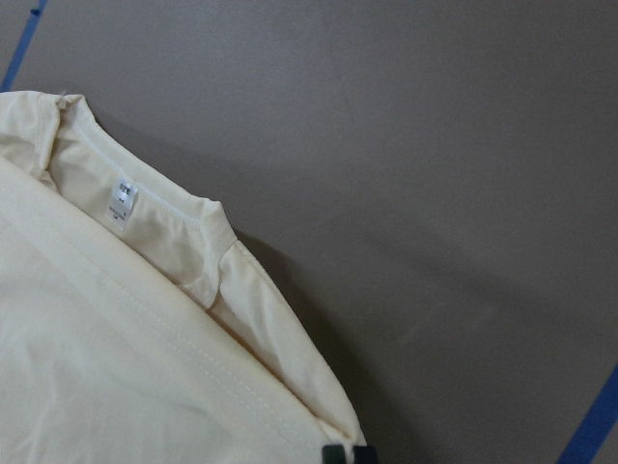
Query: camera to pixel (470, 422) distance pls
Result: Roughly 0.193 metres from the viewpoint.
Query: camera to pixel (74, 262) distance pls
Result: Roughly 0.240 metres from the viewpoint.
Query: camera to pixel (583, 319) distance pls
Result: Roughly 0.182 metres from the viewpoint.
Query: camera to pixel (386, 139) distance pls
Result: Roughly 0.215 metres from the viewpoint.
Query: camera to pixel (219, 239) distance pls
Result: Roughly 0.217 metres from the viewpoint.
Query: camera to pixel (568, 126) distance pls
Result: Roughly 0.189 metres from the viewpoint.
